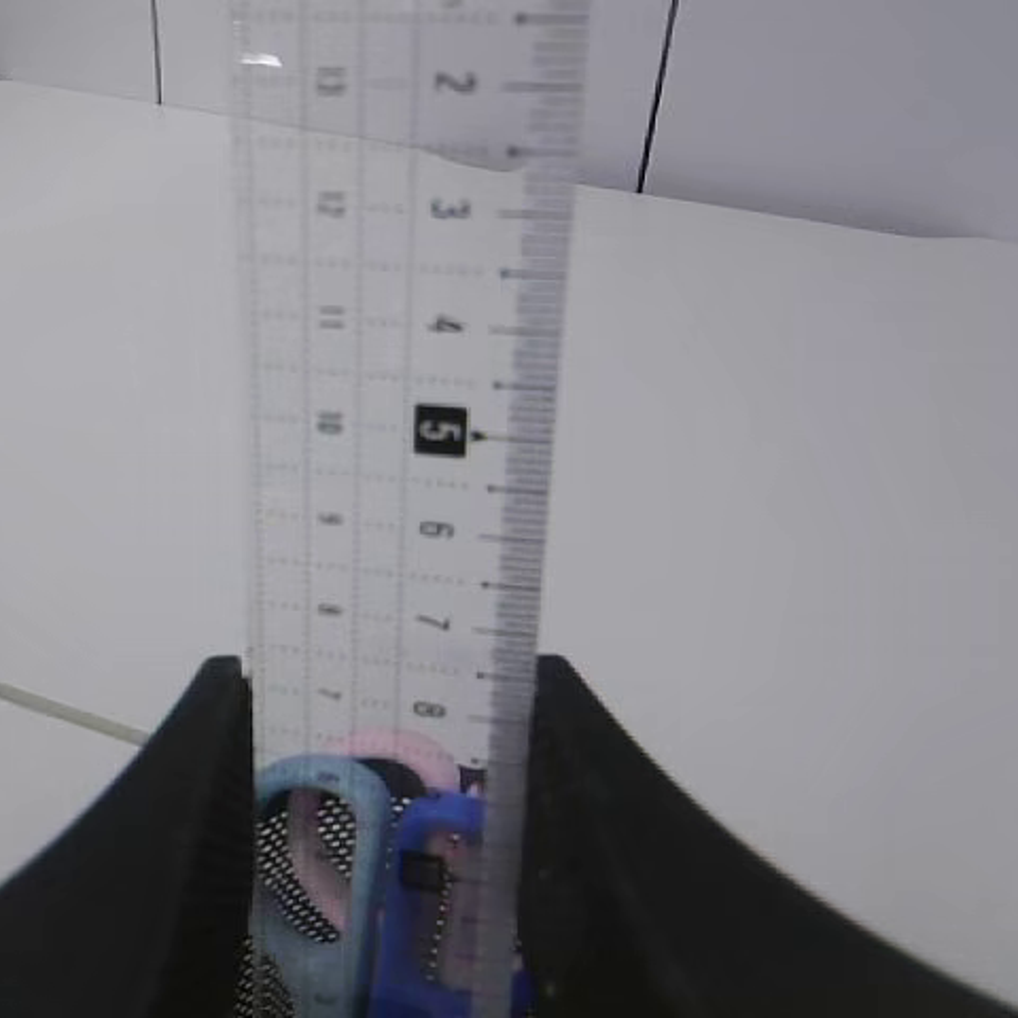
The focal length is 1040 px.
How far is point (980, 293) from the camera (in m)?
0.589
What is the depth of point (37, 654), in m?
0.327
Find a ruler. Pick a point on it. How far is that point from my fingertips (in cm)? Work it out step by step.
Where the fingertips would meet: at (379, 687), depth ≈ 12.1 cm
Ruler: at (408, 149), depth ≈ 9.6 cm
Ahead = object depth - fingertip depth = 9.6 - 12.1 = -2.5 cm
Right of the fingertips ≈ 0.3 cm
Down from the fingertips ≈ -5.5 cm
Straight-line distance = √(ahead² + right² + down²) = √((-2.5)² + 0.3² + (-5.5)²) = 6.0 cm
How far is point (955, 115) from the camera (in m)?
0.657
